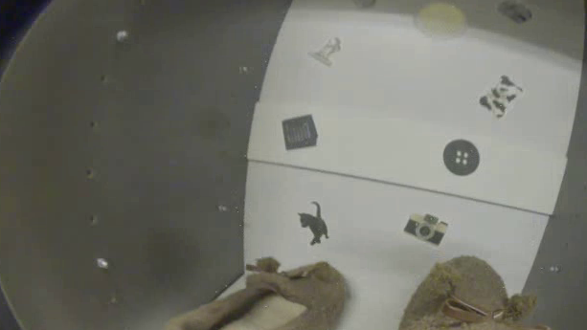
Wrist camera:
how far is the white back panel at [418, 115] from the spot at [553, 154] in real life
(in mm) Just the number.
151

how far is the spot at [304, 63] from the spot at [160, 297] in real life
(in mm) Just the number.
298

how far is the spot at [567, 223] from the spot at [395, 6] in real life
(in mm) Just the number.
327

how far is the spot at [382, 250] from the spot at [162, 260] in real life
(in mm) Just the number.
221

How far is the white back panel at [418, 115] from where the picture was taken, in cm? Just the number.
28.7

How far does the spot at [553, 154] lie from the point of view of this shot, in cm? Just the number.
23.2

